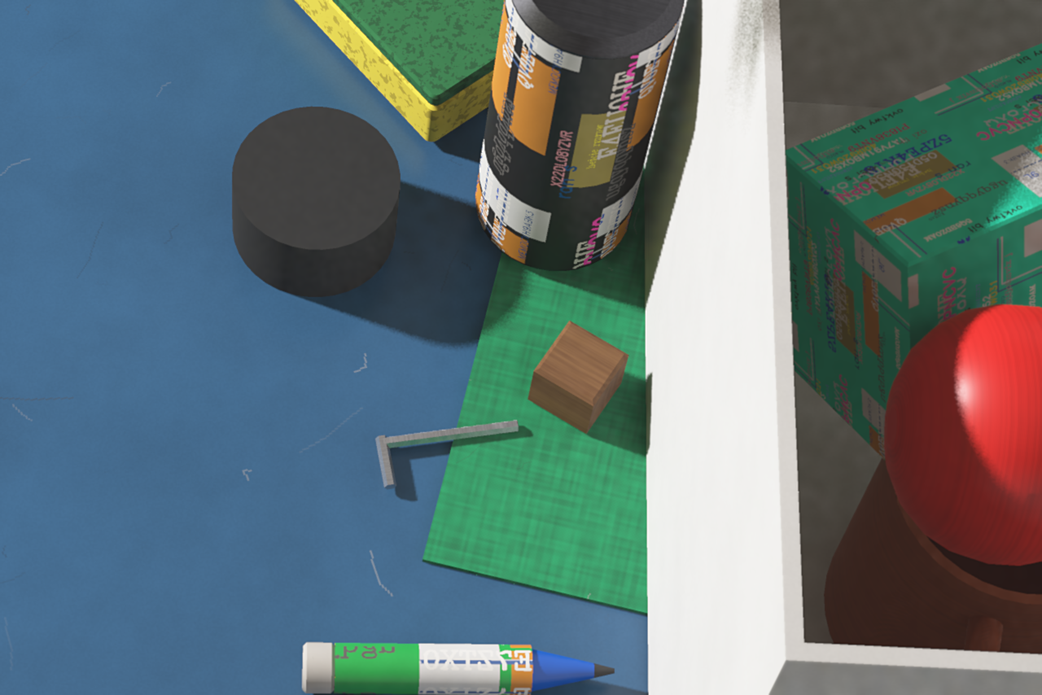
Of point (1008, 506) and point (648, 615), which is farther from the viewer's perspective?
point (648, 615)

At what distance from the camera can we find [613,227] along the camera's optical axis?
859 millimetres

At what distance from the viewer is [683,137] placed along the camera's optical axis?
801 mm

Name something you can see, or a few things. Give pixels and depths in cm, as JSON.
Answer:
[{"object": "marker", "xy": [438, 669], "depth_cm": 79.1}, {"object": "cap", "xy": [315, 201], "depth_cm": 84.5}]

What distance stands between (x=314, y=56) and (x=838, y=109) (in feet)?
0.604

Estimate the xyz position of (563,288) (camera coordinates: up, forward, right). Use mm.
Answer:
(20, 873, 14)

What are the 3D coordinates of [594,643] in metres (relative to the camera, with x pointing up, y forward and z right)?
(-0.093, 0.816, 0.023)

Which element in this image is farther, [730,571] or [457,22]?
[457,22]

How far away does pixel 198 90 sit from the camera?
0.899m

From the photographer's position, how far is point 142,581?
2.663 ft

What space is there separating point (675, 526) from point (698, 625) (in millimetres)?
63

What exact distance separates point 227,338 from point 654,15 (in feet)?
0.617

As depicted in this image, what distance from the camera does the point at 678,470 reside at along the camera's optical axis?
30.28 inches

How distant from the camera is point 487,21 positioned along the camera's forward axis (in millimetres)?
885

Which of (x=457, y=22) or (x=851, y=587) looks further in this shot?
(x=457, y=22)

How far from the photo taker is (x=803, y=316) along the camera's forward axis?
0.742 m

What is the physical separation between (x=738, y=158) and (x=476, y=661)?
0.633 feet

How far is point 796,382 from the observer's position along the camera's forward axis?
861mm
